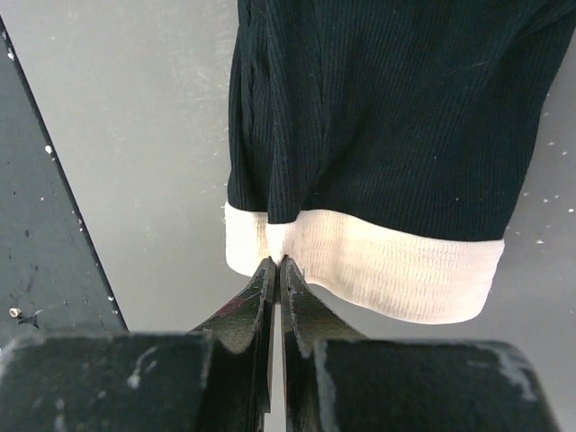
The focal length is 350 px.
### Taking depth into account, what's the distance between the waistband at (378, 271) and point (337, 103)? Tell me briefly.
roughly 0.069 m

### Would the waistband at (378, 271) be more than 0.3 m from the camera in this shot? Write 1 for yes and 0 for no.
0

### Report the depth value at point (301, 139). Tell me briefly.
0.136 m.

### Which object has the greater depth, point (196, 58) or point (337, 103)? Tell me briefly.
Point (196, 58) is further away.

